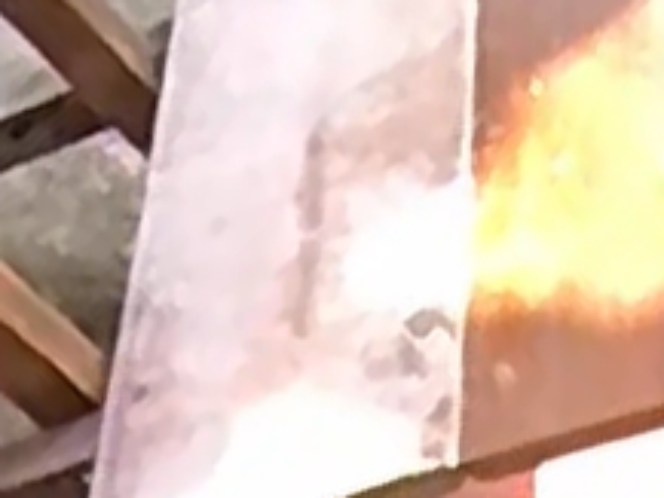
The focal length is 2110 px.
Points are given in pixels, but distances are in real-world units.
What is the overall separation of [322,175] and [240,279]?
5.0 centimetres

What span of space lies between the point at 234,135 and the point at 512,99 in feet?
0.41

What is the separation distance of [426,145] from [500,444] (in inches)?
5.82

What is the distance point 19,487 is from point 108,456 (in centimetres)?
6.3

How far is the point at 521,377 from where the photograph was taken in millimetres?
645

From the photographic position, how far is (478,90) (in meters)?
0.75

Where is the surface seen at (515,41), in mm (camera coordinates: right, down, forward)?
(66, -75, 754)

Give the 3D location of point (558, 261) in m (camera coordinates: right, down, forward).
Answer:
(0.072, 0.004, 0.668)

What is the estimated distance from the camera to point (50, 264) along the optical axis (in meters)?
1.03

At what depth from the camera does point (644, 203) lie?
66.9 centimetres

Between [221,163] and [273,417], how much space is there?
13.8 cm

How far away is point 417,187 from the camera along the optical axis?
2.395 feet

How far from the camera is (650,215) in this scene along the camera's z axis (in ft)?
2.18

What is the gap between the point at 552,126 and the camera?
2.341 ft

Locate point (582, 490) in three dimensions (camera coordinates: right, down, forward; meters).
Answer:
(0.106, 0.102, 0.890)

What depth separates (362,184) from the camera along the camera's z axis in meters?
0.75

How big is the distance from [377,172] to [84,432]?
0.481 ft

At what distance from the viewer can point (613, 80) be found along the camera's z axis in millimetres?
713
